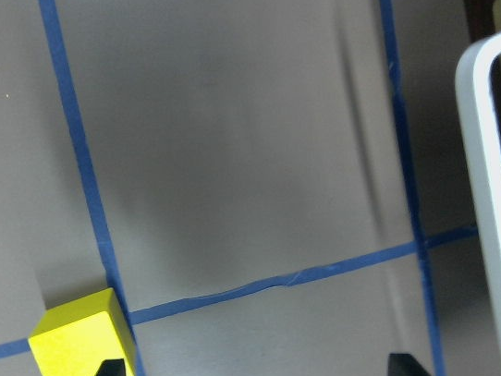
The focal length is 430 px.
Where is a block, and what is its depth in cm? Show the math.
Location: (81, 333)
Opposite edges: (38, 367), (128, 330)
Apparent span = √((128 - 38)² + (367 - 330)²) = 97 px
True span ≈ 6.2 cm
Distance from the camera = focal length · true span / apparent span = 430 · 6.2 / 97 = 27.5 cm
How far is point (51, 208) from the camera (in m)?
0.296
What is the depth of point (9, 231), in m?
0.293
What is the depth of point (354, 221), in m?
0.337
